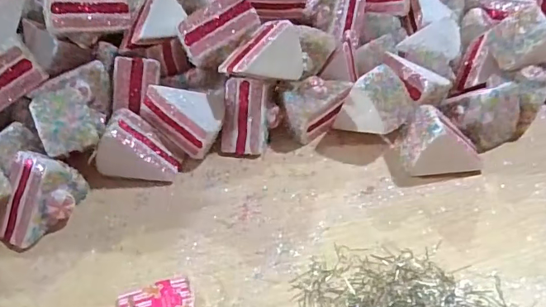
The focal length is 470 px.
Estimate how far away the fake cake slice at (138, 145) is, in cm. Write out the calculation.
Opposite edges: (94, 159), (180, 160)
True size ≈ 9.2 cm
Size in the image = sqrt((180 - 94)^2 + (160 - 159)^2) = 86 px
Distance from the camera = focal length * true size / size in the image = 470 * 9.2 / 86 = 50.3 cm
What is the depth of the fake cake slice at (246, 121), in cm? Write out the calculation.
Opposite edges: (249, 78), (243, 156)
True size ≈ 9.1 cm
Size in the image = sqrt((249 - 243)^2 + (156 - 78)^2) = 78 px
Distance from the camera = focal length * true size / size in the image = 470 * 9.1 / 78 = 54.8 cm
